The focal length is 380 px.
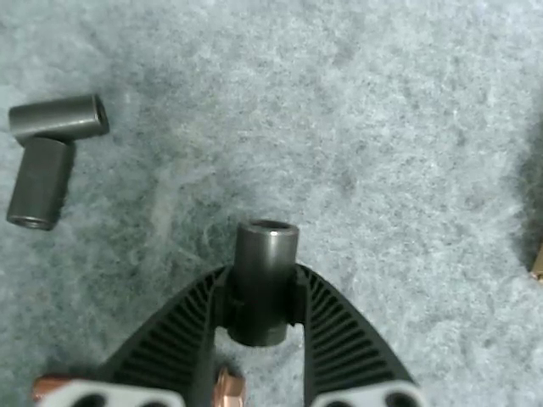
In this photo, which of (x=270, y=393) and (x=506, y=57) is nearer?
(x=270, y=393)

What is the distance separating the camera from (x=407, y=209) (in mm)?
173

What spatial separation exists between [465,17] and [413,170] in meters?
0.106

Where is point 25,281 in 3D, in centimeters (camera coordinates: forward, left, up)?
(14.6, 9.8, -2.9)

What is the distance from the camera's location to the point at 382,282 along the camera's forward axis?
16.1 cm

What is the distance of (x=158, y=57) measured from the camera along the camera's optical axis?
0.184 m

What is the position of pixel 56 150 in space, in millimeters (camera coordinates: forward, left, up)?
(153, 89, 21)

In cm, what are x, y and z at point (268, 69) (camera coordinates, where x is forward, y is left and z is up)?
(18.9, 0.6, 6.7)

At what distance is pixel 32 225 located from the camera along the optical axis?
15.1 cm

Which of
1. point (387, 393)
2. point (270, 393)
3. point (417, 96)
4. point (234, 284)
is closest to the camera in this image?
point (387, 393)

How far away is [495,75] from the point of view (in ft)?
0.674

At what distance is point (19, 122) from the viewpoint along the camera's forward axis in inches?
6.02

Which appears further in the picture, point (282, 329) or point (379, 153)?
point (379, 153)

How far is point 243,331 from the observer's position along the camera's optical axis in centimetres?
11.8

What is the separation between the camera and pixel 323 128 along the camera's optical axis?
0.596ft

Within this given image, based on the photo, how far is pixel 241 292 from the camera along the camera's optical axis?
11.8 centimetres

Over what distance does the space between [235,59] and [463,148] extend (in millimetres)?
120

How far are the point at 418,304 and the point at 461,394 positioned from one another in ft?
0.120

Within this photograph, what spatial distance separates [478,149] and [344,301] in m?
0.127

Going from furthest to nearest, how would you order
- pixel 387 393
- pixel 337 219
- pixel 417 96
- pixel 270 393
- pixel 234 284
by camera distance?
pixel 417 96 > pixel 337 219 > pixel 270 393 > pixel 234 284 > pixel 387 393

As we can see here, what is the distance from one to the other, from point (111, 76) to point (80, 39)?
0.026 metres

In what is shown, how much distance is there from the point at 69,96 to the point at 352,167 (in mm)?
132
